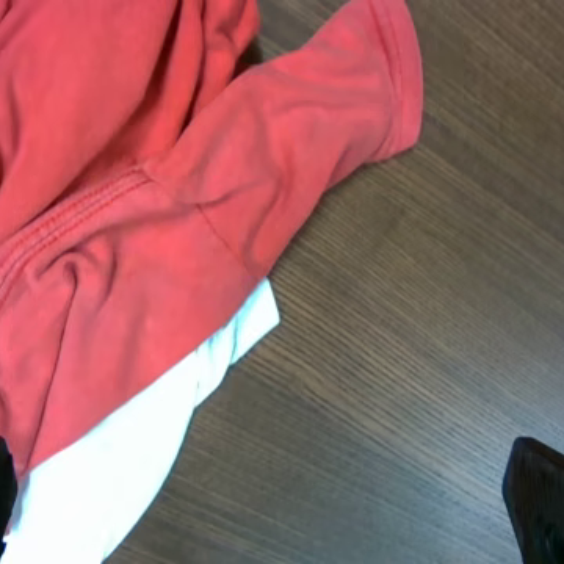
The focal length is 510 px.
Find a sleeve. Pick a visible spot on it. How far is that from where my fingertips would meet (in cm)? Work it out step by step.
Where the fingertips would meet: at (258, 463), depth ≈ 9.5 cm
Sleeve: at (317, 115), depth ≈ 20.6 cm
Forward = object depth − fingertip depth = 20.6 − 9.5 = 11.1 cm
Right of the fingertips ≈ 2.3 cm
Down from the fingertips ≈ -10.2 cm
Total distance = √(forward² + right² + down²) = √(11.1² + 2.3² + (-10.2)²) = 15.2 cm
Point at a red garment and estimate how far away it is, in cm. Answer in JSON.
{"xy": [18, 243], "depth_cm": 18.3}
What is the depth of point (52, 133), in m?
0.176
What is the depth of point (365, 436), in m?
0.245
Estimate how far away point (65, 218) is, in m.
0.185
